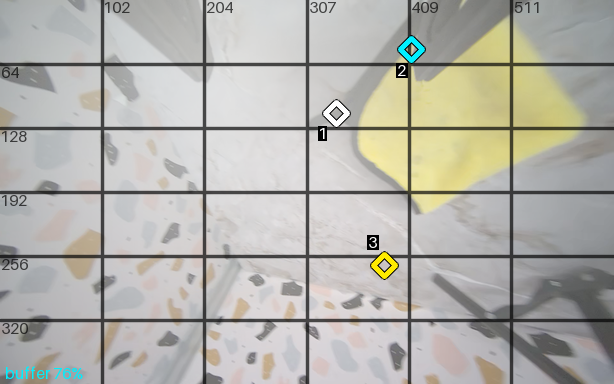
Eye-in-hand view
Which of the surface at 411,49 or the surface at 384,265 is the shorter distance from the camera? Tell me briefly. That would be the surface at 411,49.
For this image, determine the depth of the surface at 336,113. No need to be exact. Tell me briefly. 0.23 m.
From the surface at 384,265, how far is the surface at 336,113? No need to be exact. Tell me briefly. ~0.27 m
